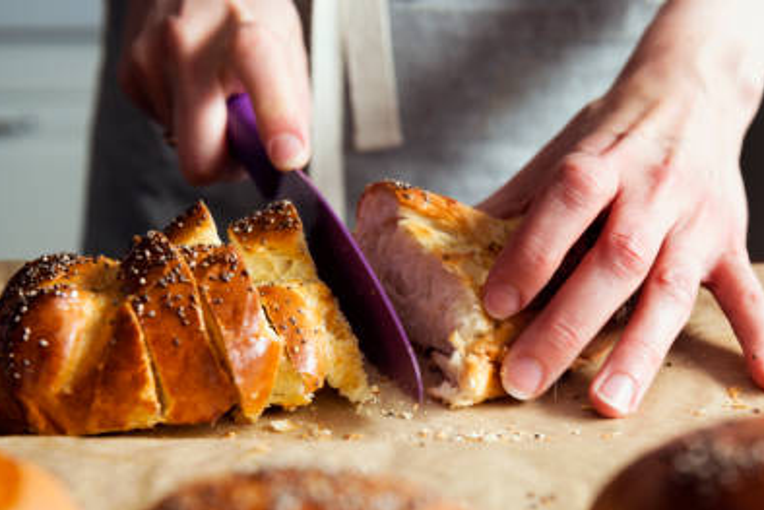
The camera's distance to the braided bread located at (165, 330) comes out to 0.596 m.
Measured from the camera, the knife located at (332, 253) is 0.651 m away.
